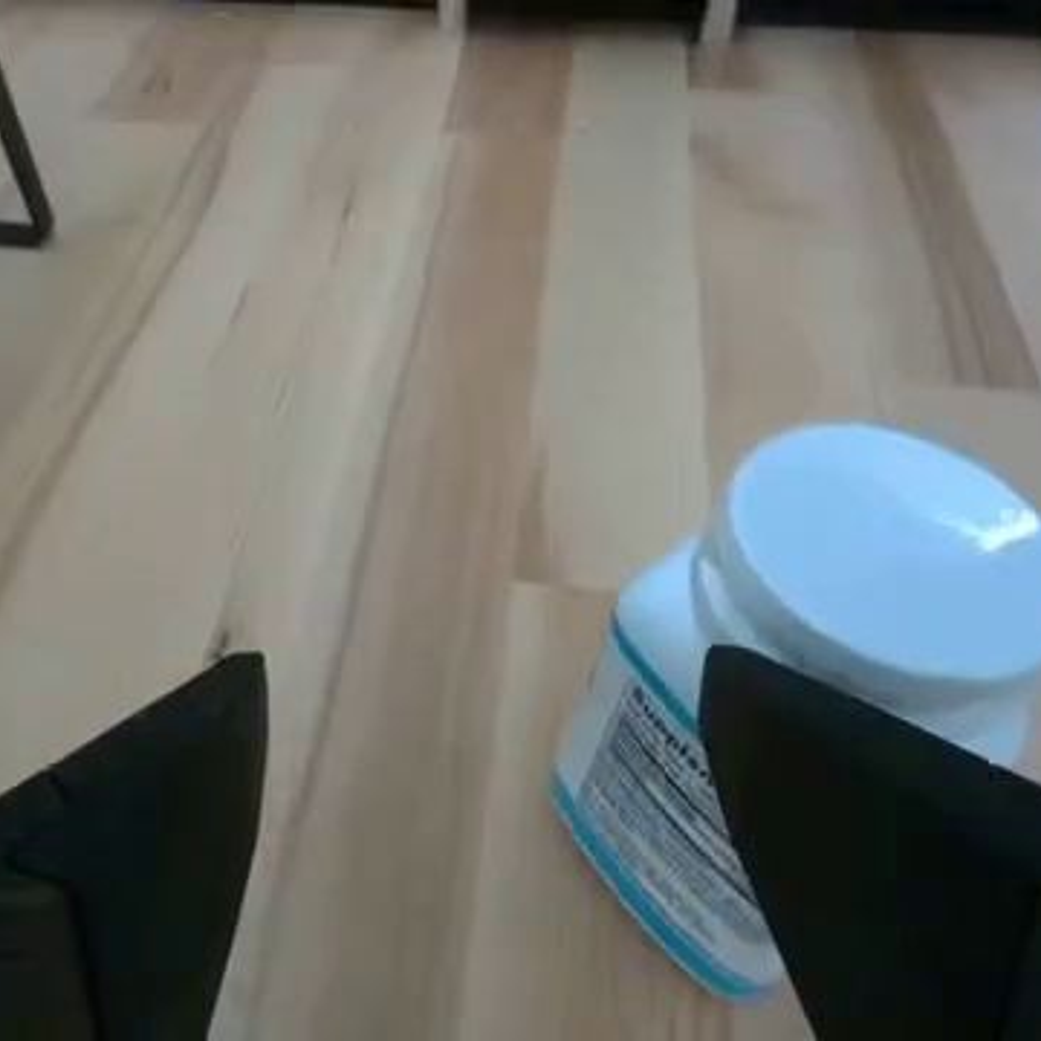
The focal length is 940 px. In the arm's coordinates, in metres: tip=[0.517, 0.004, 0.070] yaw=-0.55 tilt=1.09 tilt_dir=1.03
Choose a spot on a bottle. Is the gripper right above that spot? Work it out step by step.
Bottle: pixel (892, 553)
Where the gripper would land: (462, 915)
Offset right in the image ≈ 0.045 m
Offset up in the image ≈ 0.007 m
Image right, in the arm's axes = (cos(yaw), sin(yaw)) = (cos(-0.55), sin(-0.55)) = (0.853, -0.523)
Image up, in the arm's axes = (-sin(yaw), cos(yaw)) = (0.523, 0.853)
Move = offset right · image right + offset up · image up = 0.045 · (0.853, -0.523) + 0.007 · (0.523, 0.853) = (0.042, -0.018) m
New position = tip + move = (0.517, 0.004) + (0.042, -0.018) = (0.559, -0.014) m
Distance to move = √(0.042² + (-0.018)²) = 0.046 m
Lined up (within 0.02 m)? 0.046 ≥ 0.02, so no
